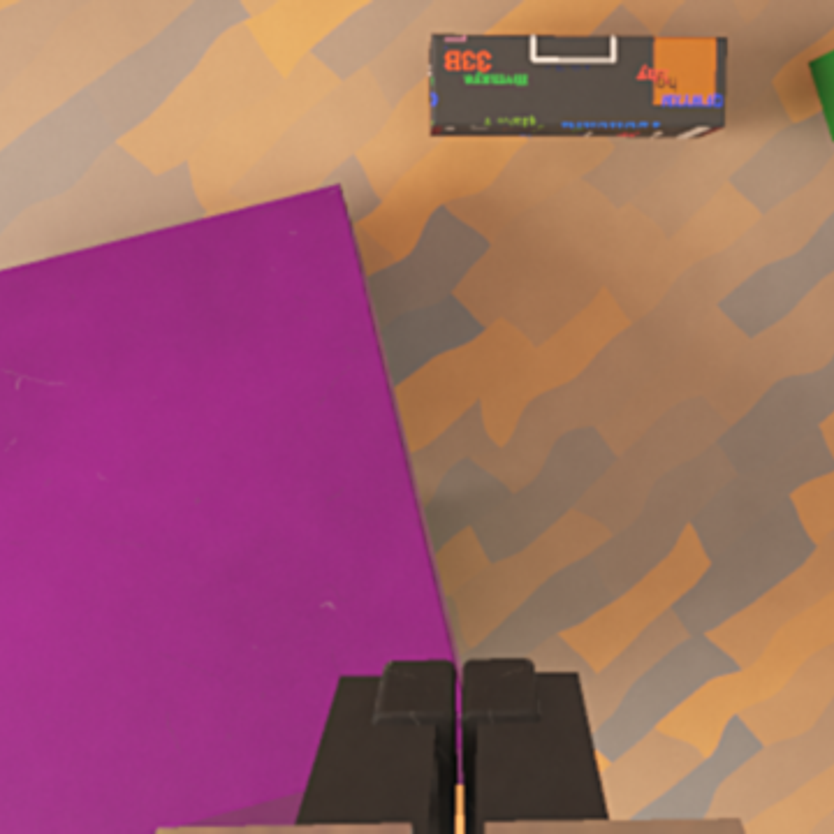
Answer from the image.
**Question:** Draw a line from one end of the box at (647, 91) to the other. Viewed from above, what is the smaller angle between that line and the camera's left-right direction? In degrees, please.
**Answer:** 1

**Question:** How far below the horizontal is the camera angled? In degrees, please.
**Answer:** 82

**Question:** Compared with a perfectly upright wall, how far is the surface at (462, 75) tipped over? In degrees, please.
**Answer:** 90

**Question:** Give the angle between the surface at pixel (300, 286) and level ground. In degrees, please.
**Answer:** 41

